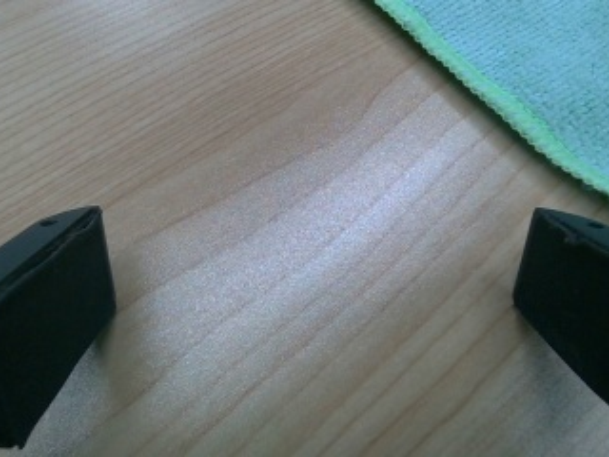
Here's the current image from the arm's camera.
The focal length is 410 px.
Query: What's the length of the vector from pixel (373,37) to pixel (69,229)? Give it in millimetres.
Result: I get 105 mm.
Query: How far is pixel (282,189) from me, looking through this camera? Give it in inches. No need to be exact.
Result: Roughly 4 in from the viewpoint.
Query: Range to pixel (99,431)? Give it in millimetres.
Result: Looks like 84 mm.
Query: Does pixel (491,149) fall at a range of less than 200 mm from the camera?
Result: Yes
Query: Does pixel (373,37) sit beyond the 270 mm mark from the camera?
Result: No
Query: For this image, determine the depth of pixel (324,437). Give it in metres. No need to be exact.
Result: Roughly 0.09 m.
